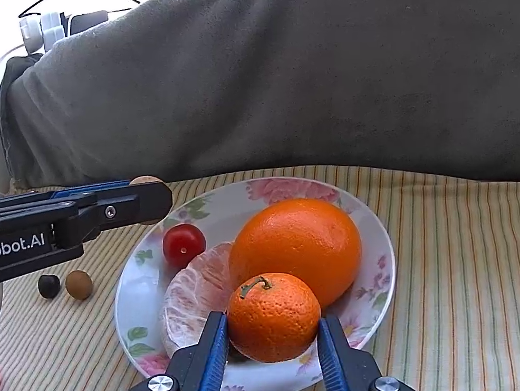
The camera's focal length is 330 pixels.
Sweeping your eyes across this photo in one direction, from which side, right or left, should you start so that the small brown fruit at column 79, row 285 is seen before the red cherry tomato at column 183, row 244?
left

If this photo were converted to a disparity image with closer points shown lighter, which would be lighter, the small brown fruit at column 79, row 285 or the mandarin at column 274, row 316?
the mandarin

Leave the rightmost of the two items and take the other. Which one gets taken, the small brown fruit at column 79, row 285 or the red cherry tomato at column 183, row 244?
the small brown fruit

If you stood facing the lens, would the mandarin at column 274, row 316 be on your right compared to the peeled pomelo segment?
no

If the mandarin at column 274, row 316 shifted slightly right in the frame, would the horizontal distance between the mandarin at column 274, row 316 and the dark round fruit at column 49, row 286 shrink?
no

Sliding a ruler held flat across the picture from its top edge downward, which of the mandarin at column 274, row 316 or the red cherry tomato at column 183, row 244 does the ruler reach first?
the red cherry tomato

